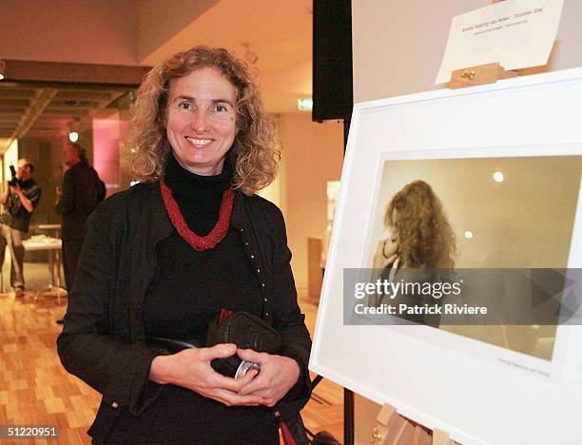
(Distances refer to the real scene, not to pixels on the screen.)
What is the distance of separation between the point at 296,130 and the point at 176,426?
7.71 meters

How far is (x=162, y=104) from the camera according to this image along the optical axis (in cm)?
162

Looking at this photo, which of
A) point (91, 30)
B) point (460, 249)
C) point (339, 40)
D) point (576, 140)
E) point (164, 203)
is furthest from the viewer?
point (91, 30)

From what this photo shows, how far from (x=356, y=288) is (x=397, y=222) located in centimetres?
15

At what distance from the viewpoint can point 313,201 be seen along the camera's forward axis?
29.8ft

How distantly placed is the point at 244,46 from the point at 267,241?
4.80 m

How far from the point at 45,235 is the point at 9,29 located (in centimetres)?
240

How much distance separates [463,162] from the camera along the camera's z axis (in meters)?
1.03

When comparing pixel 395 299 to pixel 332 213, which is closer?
pixel 395 299

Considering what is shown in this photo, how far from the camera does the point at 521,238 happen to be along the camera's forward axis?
0.93 meters

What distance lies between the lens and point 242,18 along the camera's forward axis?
16.4 ft

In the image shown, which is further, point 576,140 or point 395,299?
point 395,299

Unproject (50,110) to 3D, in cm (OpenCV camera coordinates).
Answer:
(-279, -130, 749)

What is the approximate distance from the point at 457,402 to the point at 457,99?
0.48 m

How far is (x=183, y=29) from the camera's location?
5371 mm

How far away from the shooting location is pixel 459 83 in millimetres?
1068

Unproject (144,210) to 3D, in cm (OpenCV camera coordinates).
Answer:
(-35, -3, 152)

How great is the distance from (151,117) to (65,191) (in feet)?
17.6

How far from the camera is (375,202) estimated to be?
1194 mm

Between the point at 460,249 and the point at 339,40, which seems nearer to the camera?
the point at 460,249

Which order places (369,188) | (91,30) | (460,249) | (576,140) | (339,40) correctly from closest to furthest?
(576,140), (460,249), (369,188), (339,40), (91,30)

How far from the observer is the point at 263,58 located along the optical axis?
6793 mm

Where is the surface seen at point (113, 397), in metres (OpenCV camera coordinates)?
(-0.38, 0.37, 1.37)
